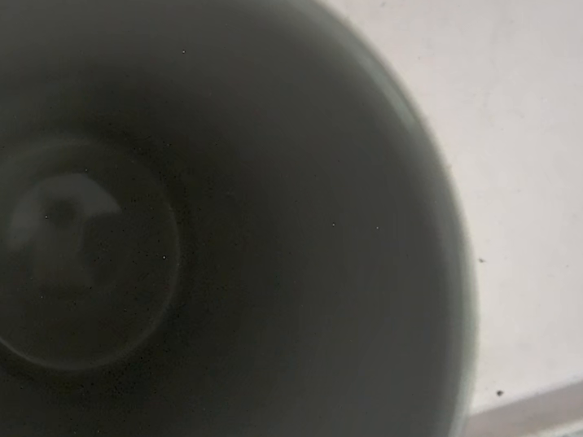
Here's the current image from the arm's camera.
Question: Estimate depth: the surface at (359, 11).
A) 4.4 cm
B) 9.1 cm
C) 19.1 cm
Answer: C)

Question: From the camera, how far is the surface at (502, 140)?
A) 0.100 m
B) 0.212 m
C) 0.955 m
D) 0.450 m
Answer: B)

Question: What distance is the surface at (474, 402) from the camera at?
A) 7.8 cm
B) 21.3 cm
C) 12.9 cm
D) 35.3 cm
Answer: B)

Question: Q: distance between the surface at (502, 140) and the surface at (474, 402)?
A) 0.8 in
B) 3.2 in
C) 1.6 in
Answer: B)

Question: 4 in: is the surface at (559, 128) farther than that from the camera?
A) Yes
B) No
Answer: A)

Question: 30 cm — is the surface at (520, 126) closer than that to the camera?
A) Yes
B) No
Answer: A)

